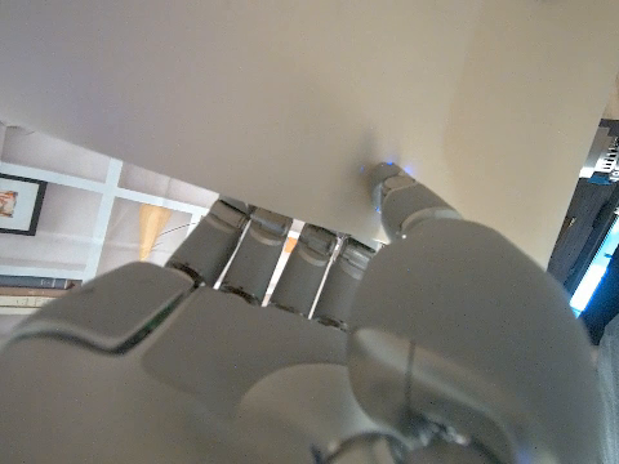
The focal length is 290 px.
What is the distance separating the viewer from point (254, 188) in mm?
121

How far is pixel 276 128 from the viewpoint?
11.9 centimetres

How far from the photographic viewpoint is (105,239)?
1.765ft

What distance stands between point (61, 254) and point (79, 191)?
0.115 meters

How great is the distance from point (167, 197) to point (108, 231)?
0.389 feet

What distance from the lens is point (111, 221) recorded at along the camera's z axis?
1.756 feet

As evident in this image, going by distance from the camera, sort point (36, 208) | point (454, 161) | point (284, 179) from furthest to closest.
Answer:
point (36, 208) > point (454, 161) > point (284, 179)

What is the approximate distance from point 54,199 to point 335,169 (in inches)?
22.25

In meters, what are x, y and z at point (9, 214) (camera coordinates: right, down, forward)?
(-0.485, -0.025, 0.457)

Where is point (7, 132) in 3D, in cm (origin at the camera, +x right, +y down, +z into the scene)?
(-45.1, -13.7, 42.5)

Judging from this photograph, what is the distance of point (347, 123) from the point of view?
12.8 centimetres

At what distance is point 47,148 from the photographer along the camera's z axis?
45.4 centimetres

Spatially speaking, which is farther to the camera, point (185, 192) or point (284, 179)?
point (185, 192)

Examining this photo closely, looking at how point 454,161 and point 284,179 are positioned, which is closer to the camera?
point 284,179

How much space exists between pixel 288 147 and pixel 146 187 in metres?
0.524

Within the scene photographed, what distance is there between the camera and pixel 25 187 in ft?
1.495

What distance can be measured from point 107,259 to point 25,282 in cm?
12.7

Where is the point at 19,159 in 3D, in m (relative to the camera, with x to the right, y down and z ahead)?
(-0.451, -0.104, 0.442)

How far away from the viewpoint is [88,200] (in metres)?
0.506

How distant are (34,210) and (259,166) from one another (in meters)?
0.562

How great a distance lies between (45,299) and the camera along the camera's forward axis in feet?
1.709

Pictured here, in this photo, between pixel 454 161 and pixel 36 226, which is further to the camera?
pixel 36 226

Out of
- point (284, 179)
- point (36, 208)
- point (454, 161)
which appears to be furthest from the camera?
point (36, 208)
